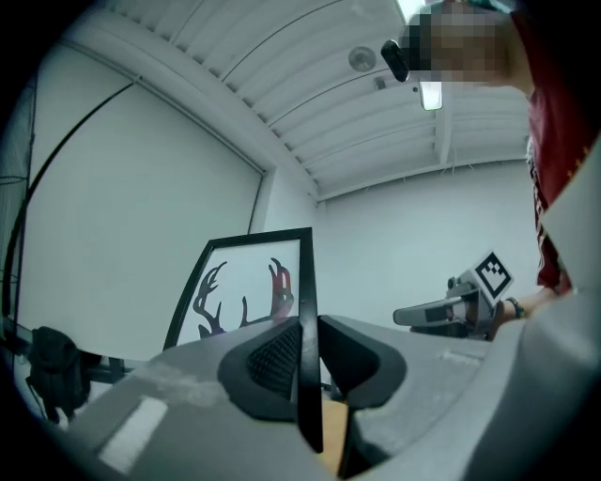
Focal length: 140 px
> Estimate how far from the lens the surface at <350, 116> is.
Options: 1.16 meters | 0.77 meters
1.16 meters
> Distance of the surface at <395, 183> from the lens?
Options: 1.73 meters | 2.97 meters
1.73 meters
> Find the depth of the surface at <190, 250>.
Options: 1.52 meters | 0.47 meters | 0.84 meters
0.84 meters
